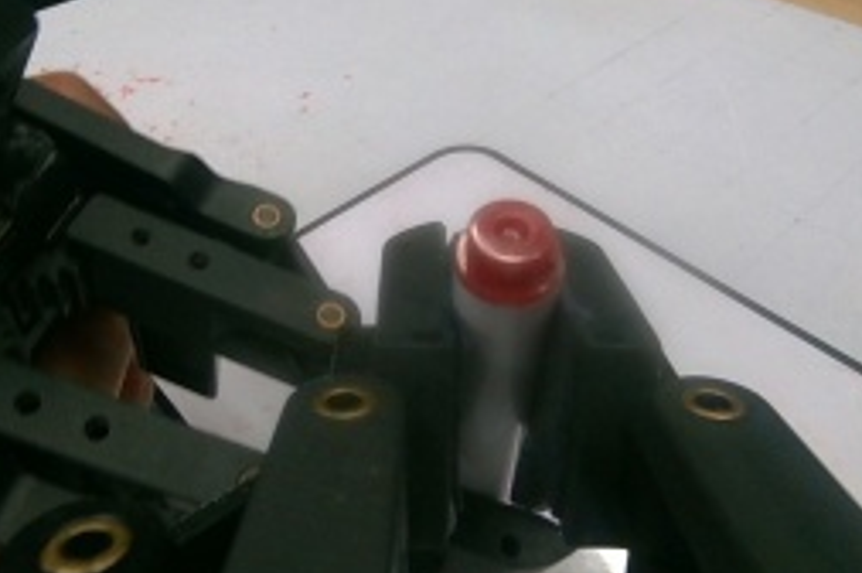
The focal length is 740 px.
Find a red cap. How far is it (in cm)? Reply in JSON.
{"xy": [509, 247], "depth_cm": 10.1}
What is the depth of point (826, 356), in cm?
22.2
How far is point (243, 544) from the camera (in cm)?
6.5
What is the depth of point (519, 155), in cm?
30.7
